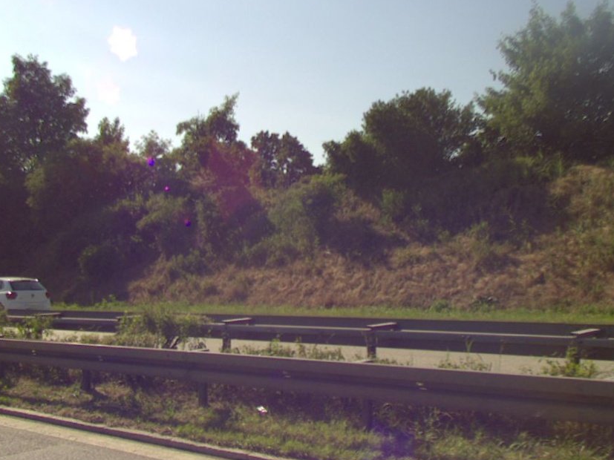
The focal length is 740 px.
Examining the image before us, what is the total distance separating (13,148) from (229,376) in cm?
4711

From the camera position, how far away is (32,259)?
4327 cm

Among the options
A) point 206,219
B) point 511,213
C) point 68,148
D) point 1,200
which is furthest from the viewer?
point 68,148

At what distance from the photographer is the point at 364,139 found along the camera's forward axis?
117ft

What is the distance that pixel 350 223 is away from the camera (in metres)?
32.9

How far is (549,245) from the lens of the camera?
25877 mm

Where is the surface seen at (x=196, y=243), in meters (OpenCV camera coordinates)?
(-5.54, 0.65, 36.50)

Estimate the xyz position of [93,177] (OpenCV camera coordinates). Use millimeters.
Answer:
(-12934, -3098, 43970)

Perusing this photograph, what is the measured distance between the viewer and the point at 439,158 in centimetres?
3268

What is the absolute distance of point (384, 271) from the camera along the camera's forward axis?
93.9 feet

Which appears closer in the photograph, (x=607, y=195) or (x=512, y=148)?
(x=607, y=195)

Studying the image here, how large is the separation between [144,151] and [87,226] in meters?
5.46

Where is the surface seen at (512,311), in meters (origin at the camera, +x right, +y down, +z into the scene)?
(6.33, 2.50, 23.90)

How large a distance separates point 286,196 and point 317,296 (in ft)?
29.7

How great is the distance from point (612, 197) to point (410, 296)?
25.1 feet

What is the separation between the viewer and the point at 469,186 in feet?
101

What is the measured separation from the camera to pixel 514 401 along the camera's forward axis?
545 centimetres

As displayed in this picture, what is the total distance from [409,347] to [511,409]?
95.0 inches

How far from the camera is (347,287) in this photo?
28501mm

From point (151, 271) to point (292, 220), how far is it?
7.41 meters

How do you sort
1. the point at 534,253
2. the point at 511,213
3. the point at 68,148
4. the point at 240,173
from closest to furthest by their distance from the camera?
the point at 534,253 < the point at 511,213 < the point at 240,173 < the point at 68,148

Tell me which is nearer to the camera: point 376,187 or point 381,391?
point 381,391
